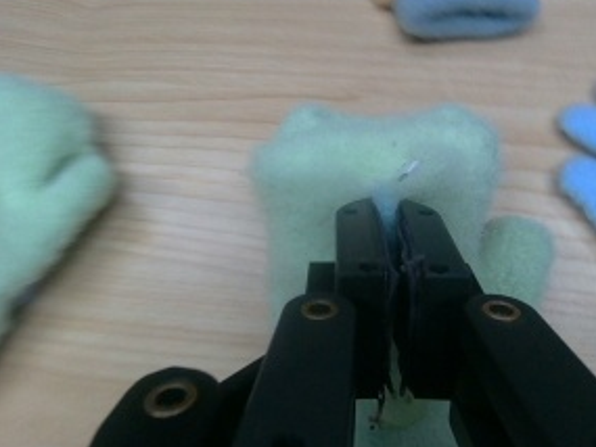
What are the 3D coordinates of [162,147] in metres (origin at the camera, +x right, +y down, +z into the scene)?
(-0.053, -0.030, 0.185)

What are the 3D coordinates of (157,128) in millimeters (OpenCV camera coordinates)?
(-56, -39, 190)

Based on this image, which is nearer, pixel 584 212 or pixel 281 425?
pixel 281 425

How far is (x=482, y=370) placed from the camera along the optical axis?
0.205 ft

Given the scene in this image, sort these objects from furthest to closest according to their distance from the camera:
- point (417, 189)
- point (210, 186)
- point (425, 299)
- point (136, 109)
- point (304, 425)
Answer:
point (136, 109) > point (210, 186) > point (417, 189) > point (425, 299) > point (304, 425)

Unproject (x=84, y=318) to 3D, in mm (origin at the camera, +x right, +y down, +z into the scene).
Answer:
(-69, 31, 154)

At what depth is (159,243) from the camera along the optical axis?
164 millimetres

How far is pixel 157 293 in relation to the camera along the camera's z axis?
0.15 metres

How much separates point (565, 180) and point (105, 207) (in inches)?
6.47

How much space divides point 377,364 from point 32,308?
129 mm

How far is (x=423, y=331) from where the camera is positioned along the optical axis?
0.08 metres

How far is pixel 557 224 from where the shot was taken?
0.15 m

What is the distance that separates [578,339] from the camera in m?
0.13

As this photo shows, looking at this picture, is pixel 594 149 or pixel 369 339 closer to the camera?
pixel 369 339

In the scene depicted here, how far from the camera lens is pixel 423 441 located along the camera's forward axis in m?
0.10

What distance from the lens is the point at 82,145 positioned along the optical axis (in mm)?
164

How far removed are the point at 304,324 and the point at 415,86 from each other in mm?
144

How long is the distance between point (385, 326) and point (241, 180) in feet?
0.35

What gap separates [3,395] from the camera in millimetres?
145

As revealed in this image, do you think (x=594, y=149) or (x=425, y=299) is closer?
(x=425, y=299)

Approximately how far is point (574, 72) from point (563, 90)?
0.49 inches

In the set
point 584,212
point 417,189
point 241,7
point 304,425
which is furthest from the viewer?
point 241,7

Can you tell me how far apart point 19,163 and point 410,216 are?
5.16 inches
